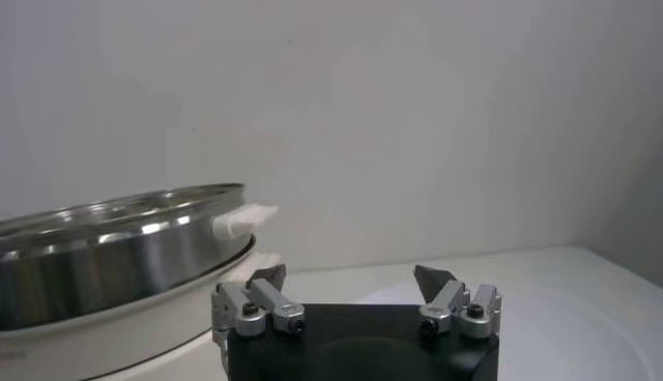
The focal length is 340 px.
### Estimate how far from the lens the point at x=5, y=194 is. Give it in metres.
0.771 metres.

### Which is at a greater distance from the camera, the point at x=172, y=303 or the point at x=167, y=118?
The point at x=167, y=118.

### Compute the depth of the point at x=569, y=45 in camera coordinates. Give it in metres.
0.604 metres.

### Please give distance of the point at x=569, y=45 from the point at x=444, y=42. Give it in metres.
0.220 metres.

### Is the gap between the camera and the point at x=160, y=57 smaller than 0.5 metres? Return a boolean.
False

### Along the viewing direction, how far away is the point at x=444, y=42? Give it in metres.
0.623 metres.

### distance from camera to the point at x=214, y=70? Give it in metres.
0.675 metres.

